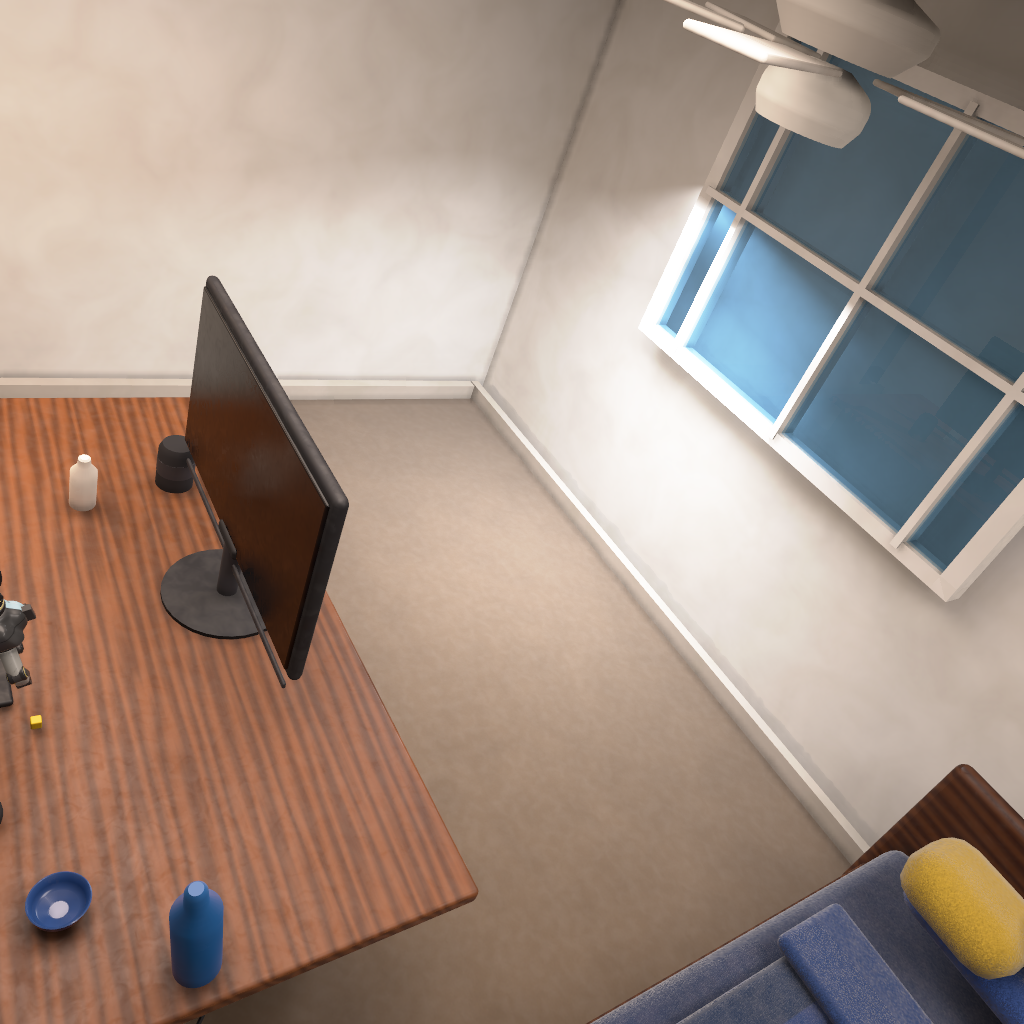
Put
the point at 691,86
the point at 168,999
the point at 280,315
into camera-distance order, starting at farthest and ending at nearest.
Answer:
the point at 280,315
the point at 691,86
the point at 168,999

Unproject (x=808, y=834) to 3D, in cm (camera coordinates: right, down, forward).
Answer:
(118.7, 129.1, 333.8)

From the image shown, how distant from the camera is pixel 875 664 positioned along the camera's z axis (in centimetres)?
326.1

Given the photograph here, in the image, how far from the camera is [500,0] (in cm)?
377.6

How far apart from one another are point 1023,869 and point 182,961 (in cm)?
244.0

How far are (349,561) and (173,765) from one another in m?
1.85

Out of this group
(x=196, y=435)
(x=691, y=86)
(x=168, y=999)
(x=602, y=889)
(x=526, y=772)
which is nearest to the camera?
(x=168, y=999)

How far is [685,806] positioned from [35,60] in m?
3.72

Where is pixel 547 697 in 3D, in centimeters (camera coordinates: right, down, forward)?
(14.7, 76.7, 344.9)

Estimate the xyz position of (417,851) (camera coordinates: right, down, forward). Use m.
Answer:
(-0.217, 0.779, 1.913)

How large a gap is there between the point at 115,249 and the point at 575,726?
9.355 ft

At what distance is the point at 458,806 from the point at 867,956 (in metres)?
1.33

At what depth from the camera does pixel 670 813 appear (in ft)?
10.47

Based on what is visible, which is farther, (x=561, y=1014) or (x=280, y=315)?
(x=280, y=315)

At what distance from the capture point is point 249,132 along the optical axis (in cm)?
361.2

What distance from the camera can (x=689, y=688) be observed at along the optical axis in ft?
12.40

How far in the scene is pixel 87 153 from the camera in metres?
3.36

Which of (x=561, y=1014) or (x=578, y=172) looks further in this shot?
(x=578, y=172)

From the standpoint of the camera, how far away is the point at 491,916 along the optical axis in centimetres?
263.8

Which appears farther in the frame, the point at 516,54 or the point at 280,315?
the point at 280,315

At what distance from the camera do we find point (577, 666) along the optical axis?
3651mm

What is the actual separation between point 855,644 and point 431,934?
195.0cm

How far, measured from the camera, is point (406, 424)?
15.506 ft
